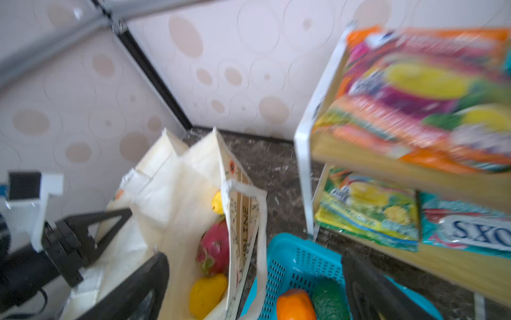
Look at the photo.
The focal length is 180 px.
| the pink dragon fruit @ (211, 259) lateral side | left |
| the white handle lateral side | right |
| the smaller yellow pear-shaped fruit @ (217, 207) lateral side | left |
| the basket @ (300, 262) lateral side | right |
